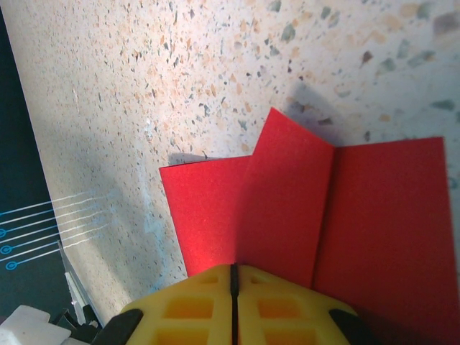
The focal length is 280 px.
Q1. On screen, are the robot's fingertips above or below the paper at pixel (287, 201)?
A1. Below

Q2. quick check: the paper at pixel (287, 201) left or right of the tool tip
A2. Right

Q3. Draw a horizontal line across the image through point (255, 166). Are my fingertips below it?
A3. Yes

